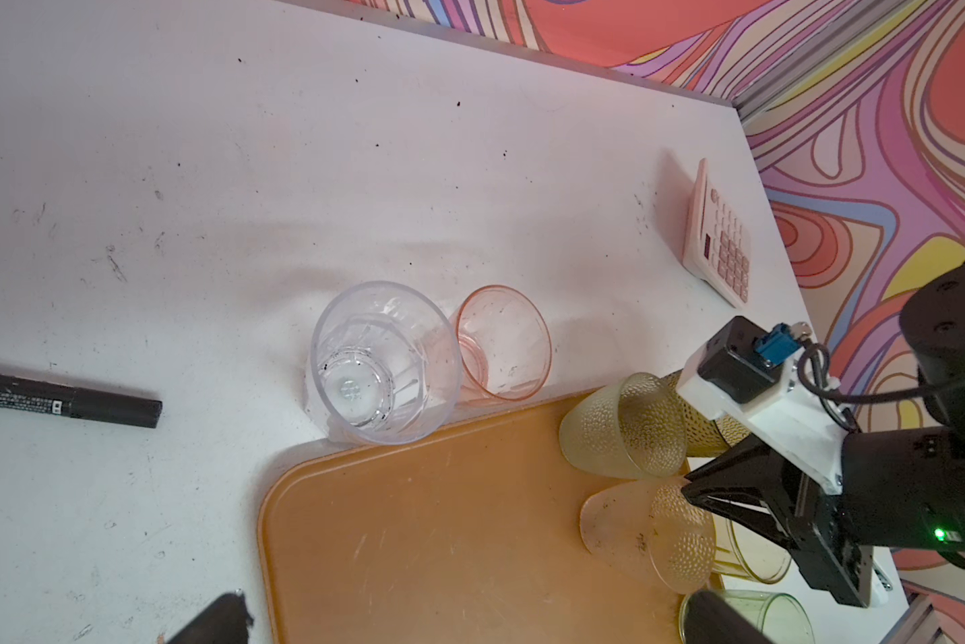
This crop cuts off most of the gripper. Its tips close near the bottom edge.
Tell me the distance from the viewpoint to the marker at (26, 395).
0.22 m
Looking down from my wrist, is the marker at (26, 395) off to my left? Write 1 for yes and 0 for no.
1
